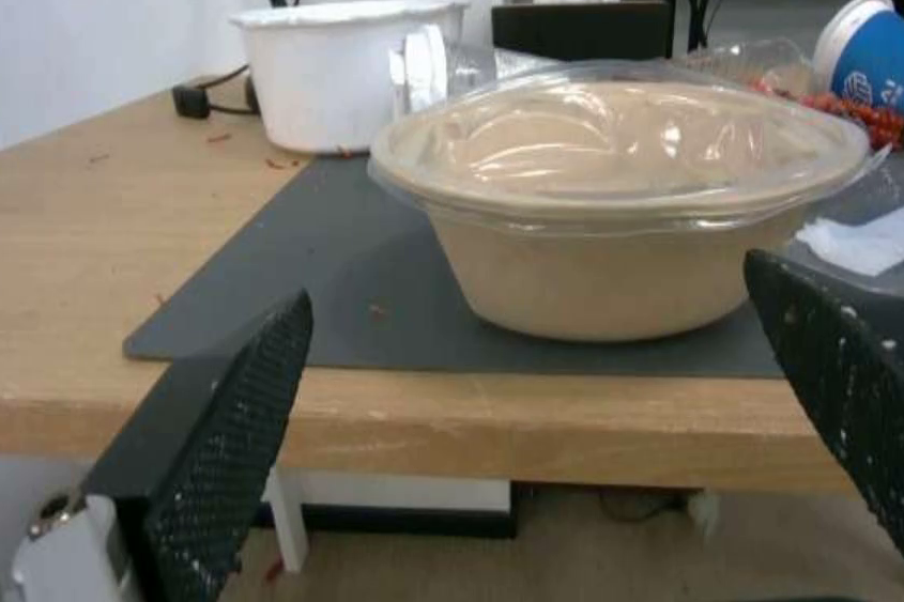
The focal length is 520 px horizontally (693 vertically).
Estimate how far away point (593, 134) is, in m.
0.276
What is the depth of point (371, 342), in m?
0.240
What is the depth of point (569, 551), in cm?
107.6
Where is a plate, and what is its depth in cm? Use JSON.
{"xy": [609, 205], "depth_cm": 16.8}
